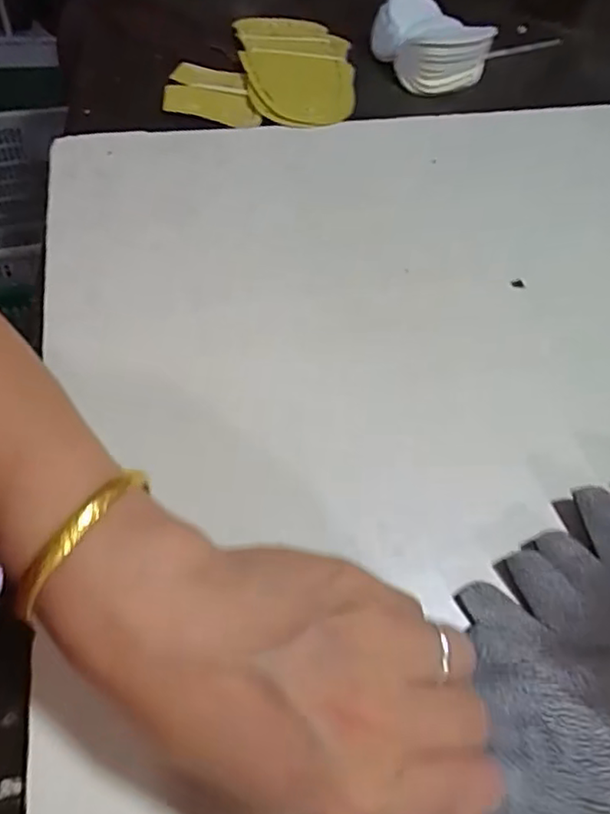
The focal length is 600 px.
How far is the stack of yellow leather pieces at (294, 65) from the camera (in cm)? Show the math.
Opposite edges: (244, 71), (354, 72)
Real size ≈ 10.1 cm
Size in pixels = √((354 - 244)² + (72 - 71)²) = 110 px
Depth = focal length · real size / size in pixels = 600 · 10.1 / 110 = 55.1 cm
